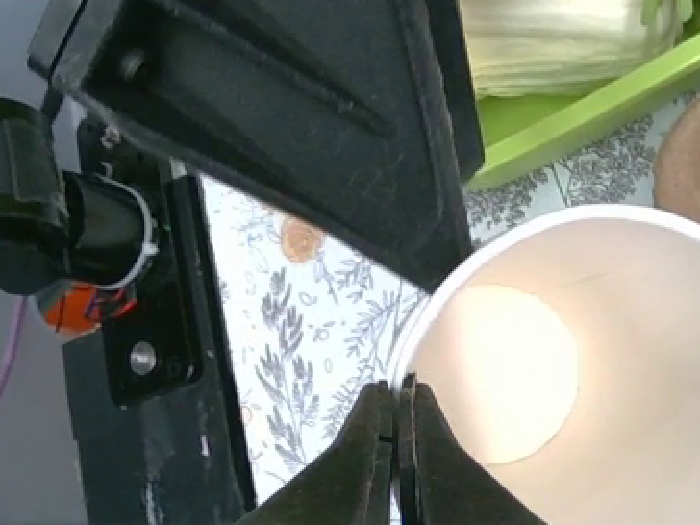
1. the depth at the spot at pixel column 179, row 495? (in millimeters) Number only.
442
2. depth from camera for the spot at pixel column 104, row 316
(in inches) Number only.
19.2
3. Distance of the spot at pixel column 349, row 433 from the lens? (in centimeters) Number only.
11.3
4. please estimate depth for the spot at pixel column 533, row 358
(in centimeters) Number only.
19.8
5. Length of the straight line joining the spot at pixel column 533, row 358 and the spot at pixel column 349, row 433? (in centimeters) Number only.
9.9
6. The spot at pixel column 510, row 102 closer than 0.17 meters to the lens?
nope
